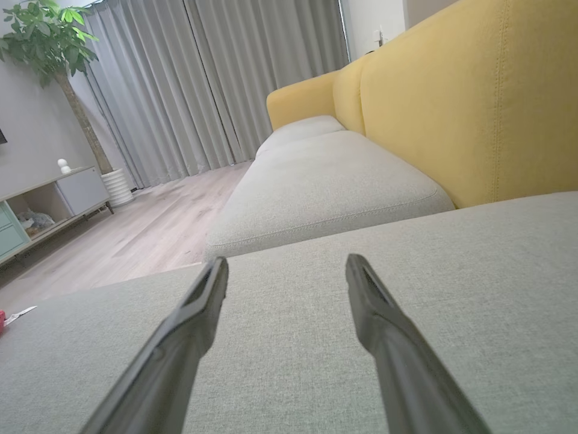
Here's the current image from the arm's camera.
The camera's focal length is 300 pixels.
(1) How far is the point at (234,64) from where the picture was taken?
1: 3.5 meters
2: 6.0 meters
Solution: 1: 3.5 meters
(2) Find the distance between the point at (325,286) and the point at (45,218).
1: 9.0 meters
2: 2.9 meters
3: 16.0 meters
4: 5.1 meters
Solution: 2: 2.9 meters
(3) Depth check: which is nearer the camera, the point at (325,286) or the point at (43,76)?
1: the point at (325,286)
2: the point at (43,76)
Solution: 1: the point at (325,286)
(4) Give the depth of the point at (45,218) relative to the camera.
1: 1.5 meters
2: 2.4 meters
Solution: 2: 2.4 meters
(5) Tell me how far into the scene the point at (90,256) sits, measured from the camera.
1: 1.9 meters
2: 3.3 meters
Solution: 1: 1.9 meters
